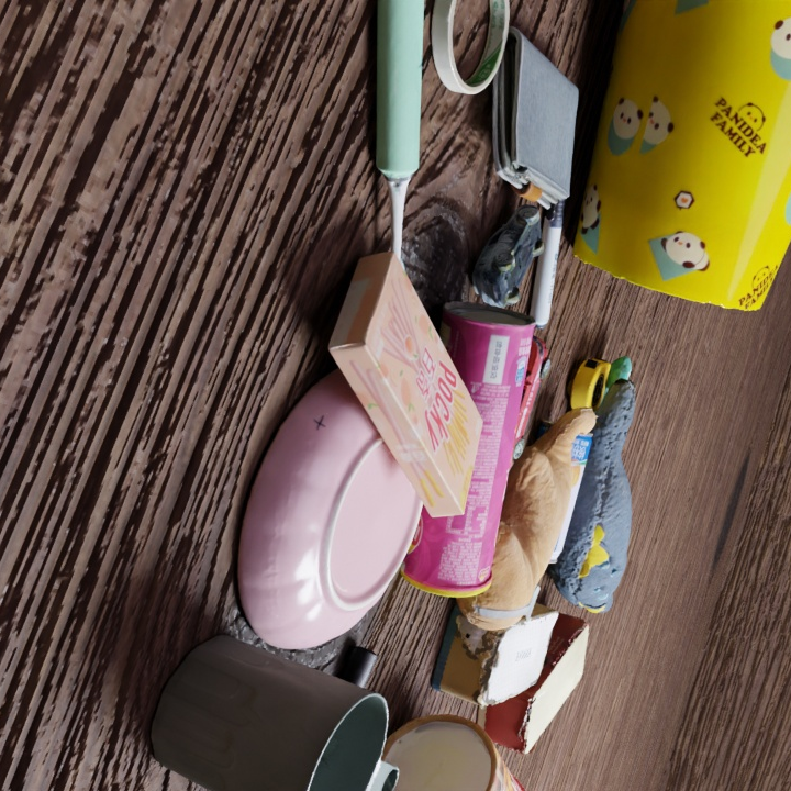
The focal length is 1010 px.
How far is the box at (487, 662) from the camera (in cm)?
98.1
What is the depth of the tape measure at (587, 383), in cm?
106.0
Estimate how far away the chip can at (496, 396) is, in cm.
75.3
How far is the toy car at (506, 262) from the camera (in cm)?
77.9
